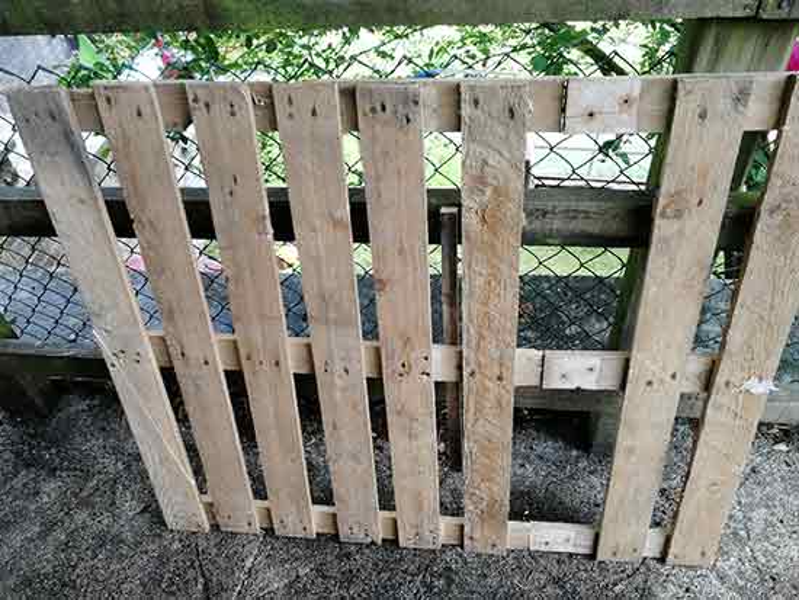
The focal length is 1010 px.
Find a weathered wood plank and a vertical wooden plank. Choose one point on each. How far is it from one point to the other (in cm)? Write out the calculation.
Weathered wood plank: pixel (433, 103), depth ≈ 159.6 cm
Vertical wooden plank: pixel (671, 300), depth ≈ 173.5 cm
Gap across the image ≈ 51.9 cm
Depth gap = 173.5 − 159.6 = 13.9 cm
Total distance = √(gap across the image² + depth gap²) = √(51.9² + 13.9²) = 53.7 cm
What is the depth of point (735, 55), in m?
1.669
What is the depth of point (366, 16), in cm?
165.1
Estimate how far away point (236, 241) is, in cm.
176.8
